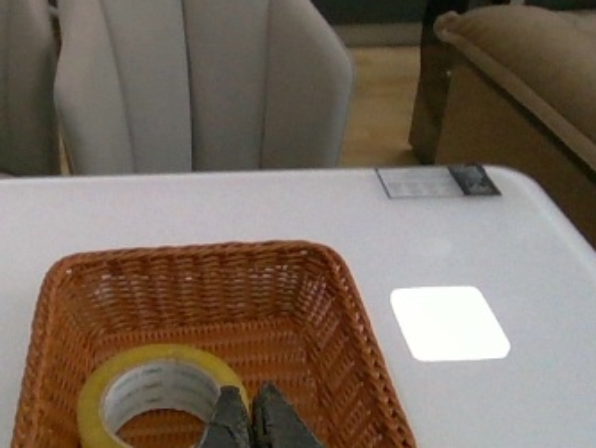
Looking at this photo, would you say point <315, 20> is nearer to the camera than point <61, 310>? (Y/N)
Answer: N
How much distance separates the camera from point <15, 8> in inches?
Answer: About 48.4 in from the camera.
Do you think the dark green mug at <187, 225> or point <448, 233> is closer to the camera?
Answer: I can't see the dark green mug here.
